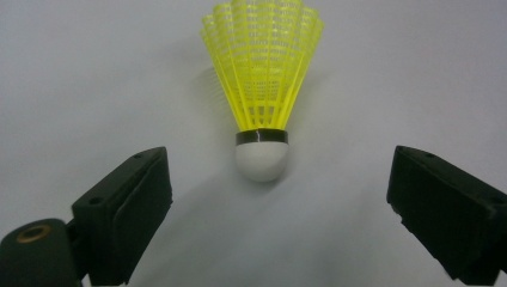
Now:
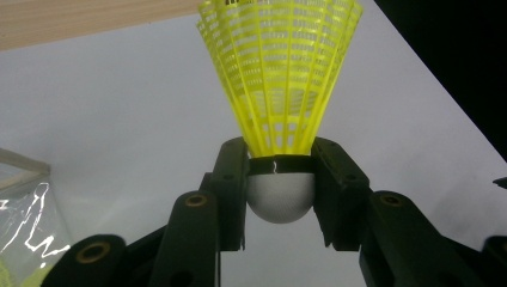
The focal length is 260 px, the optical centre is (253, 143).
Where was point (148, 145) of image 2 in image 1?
[64, 137]
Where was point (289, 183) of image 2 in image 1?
moved
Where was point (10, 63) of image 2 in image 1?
out of view
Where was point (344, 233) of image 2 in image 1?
on the gripper
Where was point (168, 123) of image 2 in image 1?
[106, 94]
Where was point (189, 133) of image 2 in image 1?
[148, 109]
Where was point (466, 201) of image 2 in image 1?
out of view
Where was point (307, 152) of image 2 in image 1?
on the gripper
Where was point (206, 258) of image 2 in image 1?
on the gripper
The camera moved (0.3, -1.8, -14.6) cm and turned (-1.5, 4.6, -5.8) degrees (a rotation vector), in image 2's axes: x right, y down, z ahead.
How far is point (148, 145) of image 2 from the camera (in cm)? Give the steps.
Same point in image 1: (64, 137)
Lens distortion: small
Without the rotation = (64, 137) rotated by (1.5, -4.6, 5.8) degrees = (32, 108)
Shift in x = 32 - 148 = -116 px
Pixels from centre = 32 - 253 = -221 px
Depth = (focal length · move right - pixels from centre · move ahead) / shift = (260 · 0.3 - (-221) · (-14.6)) / (-116) = (78 - 3226.6) / (-116) = -3148.6 / (-116) = 27.1 cm
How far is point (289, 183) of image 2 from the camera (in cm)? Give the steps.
Same point in image 1: it moved, so can't triangulate
Depth ≈ 8.7 cm
